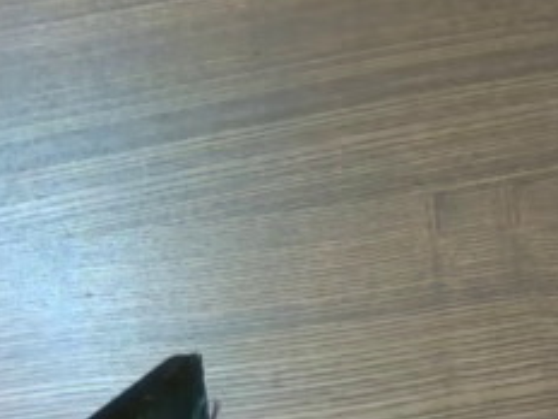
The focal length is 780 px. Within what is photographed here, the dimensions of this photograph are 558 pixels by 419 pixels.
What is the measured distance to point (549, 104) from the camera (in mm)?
344

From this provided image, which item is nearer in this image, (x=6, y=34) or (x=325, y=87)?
(x=325, y=87)

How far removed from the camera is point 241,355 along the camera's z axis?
358 millimetres

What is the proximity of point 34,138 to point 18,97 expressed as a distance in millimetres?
21

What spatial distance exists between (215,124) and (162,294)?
8.0cm

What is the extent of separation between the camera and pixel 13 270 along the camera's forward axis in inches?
14.89

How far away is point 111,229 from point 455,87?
169 mm

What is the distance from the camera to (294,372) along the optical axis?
1.161 ft

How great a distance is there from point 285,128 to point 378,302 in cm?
8.9

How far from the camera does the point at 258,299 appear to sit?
1.178 ft

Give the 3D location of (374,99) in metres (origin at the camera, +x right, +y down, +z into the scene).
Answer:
(0.044, -0.051, 0.357)

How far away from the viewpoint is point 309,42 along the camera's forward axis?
1.196 feet

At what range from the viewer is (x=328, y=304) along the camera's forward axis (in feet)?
1.161

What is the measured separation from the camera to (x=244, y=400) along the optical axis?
35.6 centimetres

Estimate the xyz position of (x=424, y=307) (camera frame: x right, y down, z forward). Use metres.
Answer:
(0.065, 0.043, 0.347)

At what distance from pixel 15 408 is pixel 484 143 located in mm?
236

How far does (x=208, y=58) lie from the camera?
372 mm

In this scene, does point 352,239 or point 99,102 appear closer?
point 352,239

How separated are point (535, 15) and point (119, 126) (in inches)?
7.91

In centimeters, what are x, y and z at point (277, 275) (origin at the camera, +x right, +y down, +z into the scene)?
(0.1, 2.9, 35.8)

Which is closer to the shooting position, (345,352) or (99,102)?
(345,352)
